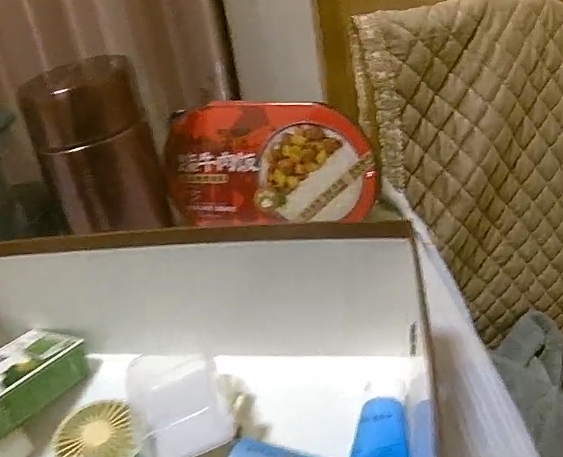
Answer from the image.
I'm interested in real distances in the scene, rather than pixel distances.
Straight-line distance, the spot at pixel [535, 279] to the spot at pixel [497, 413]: 397 millimetres.
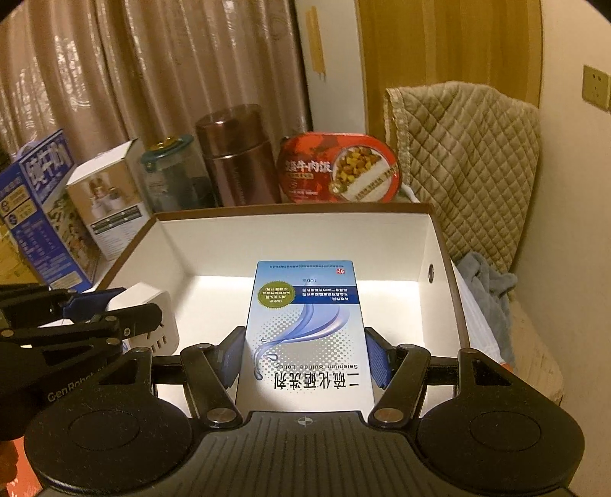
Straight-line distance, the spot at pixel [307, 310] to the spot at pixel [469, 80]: 611 millimetres.
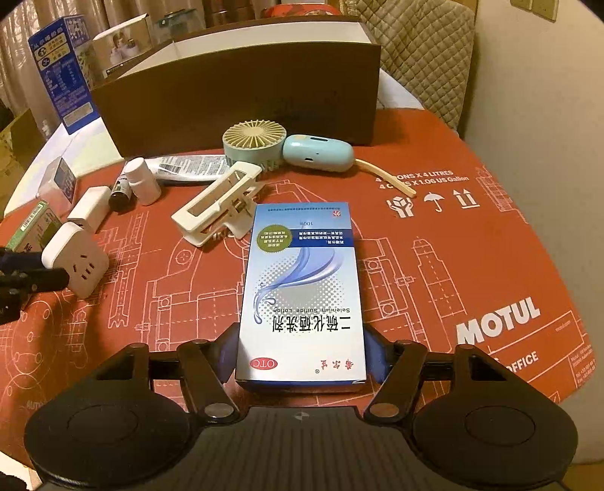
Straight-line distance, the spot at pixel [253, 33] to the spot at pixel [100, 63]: 375 millimetres.
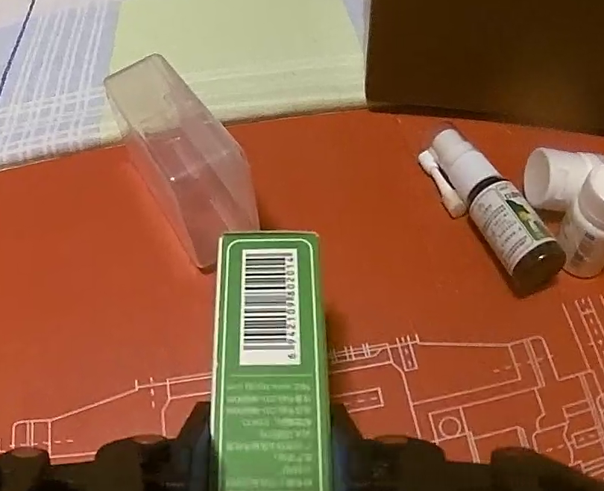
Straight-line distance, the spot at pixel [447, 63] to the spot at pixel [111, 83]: 155 millimetres.
